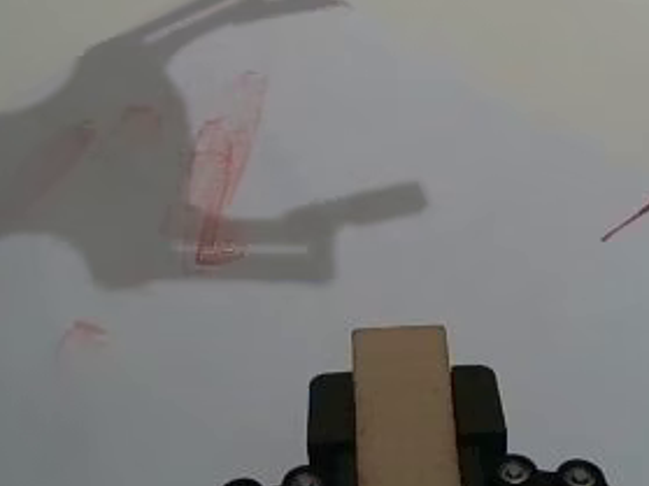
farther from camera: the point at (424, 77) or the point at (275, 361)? The point at (424, 77).
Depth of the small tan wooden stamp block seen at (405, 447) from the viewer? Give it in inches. 6.0 inches.
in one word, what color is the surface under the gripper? white
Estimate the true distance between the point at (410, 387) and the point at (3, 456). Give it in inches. 4.0 inches.
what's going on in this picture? a black gripper is holding a tan rectangular block over a whitish surface with some smeared marks and a big shadow on it.
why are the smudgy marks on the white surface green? the smudgy marks are actually red, not green.
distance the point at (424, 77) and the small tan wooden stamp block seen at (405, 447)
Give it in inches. 4.7 inches.
